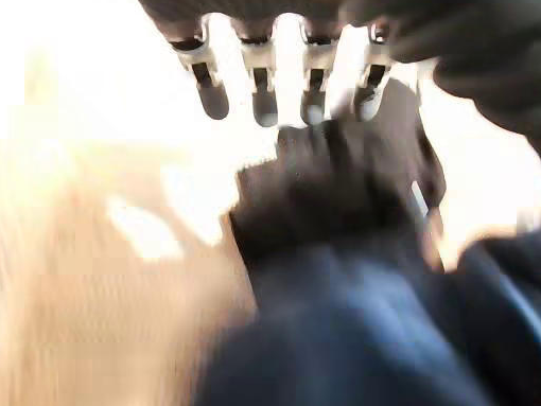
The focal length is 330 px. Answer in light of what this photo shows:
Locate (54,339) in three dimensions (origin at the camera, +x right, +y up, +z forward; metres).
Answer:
(-0.115, -0.073, 0.177)

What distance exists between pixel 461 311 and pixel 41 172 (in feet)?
0.692

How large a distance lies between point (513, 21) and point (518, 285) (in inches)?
3.42

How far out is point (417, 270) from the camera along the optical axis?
0.136m

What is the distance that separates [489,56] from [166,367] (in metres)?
0.206

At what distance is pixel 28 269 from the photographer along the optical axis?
173mm

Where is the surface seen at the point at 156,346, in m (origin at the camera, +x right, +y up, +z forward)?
(-0.067, -0.084, 0.196)

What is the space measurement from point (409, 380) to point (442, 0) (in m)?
0.100

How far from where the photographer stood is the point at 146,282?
207 millimetres

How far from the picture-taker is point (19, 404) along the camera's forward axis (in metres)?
0.162

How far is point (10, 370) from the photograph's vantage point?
16.0cm

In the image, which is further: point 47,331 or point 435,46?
point 47,331

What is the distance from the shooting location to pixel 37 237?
0.179 metres

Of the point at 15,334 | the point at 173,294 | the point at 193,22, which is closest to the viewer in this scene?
the point at 193,22

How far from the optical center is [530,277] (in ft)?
0.315

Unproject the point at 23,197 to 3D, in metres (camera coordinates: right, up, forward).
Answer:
(-0.126, 0.003, 0.171)

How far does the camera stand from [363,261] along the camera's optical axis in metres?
0.145

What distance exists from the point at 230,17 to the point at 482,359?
0.435 feet

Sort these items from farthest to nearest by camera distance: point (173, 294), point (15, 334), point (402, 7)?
1. point (173, 294)
2. point (15, 334)
3. point (402, 7)

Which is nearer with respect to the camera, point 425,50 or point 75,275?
point 425,50

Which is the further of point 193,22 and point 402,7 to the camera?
point 193,22

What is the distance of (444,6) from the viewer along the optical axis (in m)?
0.063

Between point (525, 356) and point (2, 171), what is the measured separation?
0.743 ft
